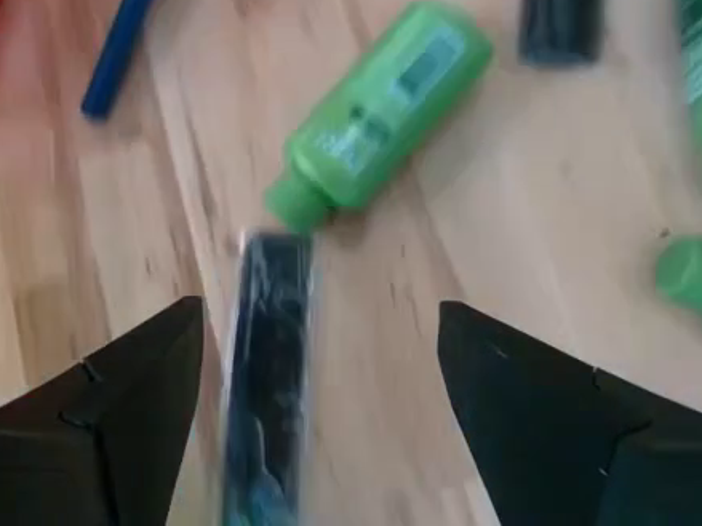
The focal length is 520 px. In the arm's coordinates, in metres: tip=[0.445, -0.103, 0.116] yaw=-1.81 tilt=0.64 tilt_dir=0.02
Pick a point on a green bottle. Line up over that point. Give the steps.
Green bottle: pixel (376, 111)
Going straight down, the gripper lands at: (348, 355)
Error right in the picture ≈ 0.015 m
Error up in the picture ≈ 0.081 m
Picture right, in the arm's axes = (cos(yaw), sin(yaw)) = (cos(-1.81), sin(-1.81)) = (-0.237, -0.972)
Picture up, in the arm's axes = (-sin(yaw), cos(yaw)) = (0.972, -0.237)
Move = error right * picture right + error up * picture up = 0.015 * (-0.237, -0.972) + 0.081 * (0.972, -0.237) = (0.075, -0.034) m
Target = tip + move = (0.445, -0.103) + (0.075, -0.034) = (0.520, -0.137) m
Distance to move = sqrt(0.075^2 + (-0.034)^2) = 0.082 m
Lined up before the move (within 0.02 m)? 0.082 >= 0.02, so no
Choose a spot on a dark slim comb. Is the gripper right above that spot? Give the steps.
Dark slim comb: pixel (272, 368)
Going straight down, the gripper lands at: (348, 355)
Error right in the picture ≈ -0.029 m
Error up in the picture ≈ -0.004 m
Picture right, in the arm's axes = (cos(yaw), sin(yaw)) = (cos(-1.81), sin(-1.81)) = (-0.237, -0.972)
Picture up, in the arm's axes = (-sin(yaw), cos(yaw)) = (0.972, -0.237)
Move = error right * picture right + error up * picture up = -0.029 * (-0.237, -0.972) + (-0.004) * (0.972, -0.237) = (0.003, 0.029) m
Target = tip + move = (0.445, -0.103) + (0.003, 0.029) = (0.448, -0.074) m
Distance to move = sqrt(0.003^2 + 0.029^2) = 0.029 m
Lined up (within 0.02 m)? 0.029 >= 0.02, so no
